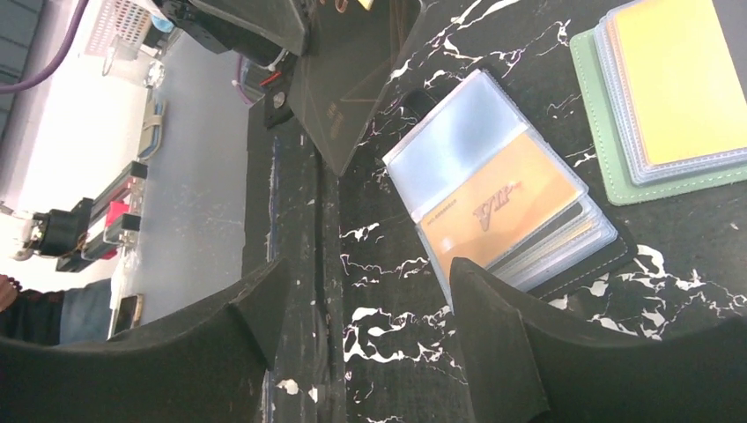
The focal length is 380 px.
Query: length the orange card located at column 517, row 193 please
Answer in inches. Use a full sentence.
Result: Measured along its longest side, the orange card located at column 517, row 193 is about 3 inches.
